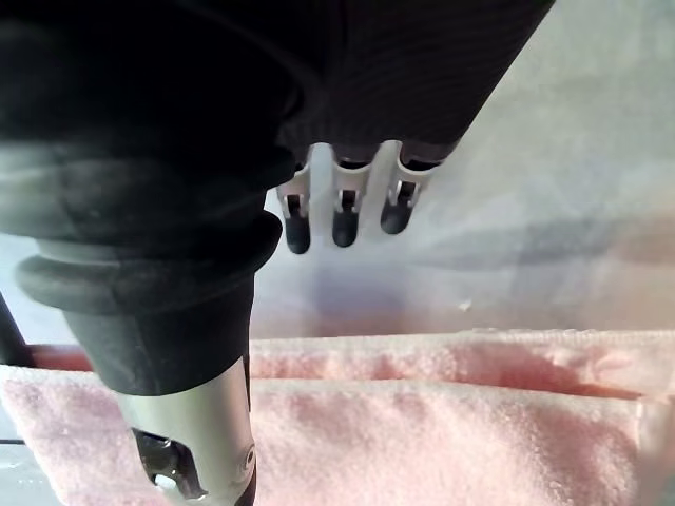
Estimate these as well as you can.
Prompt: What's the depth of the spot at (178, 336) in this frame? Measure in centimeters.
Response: 6.8 cm

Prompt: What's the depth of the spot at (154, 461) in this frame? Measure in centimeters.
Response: 7.4 cm

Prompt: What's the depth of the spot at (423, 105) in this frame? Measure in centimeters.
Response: 7.6 cm

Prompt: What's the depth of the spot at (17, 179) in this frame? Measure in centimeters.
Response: 4.7 cm

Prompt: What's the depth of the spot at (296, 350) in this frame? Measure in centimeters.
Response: 22.0 cm

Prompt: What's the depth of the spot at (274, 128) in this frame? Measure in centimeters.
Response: 6.2 cm

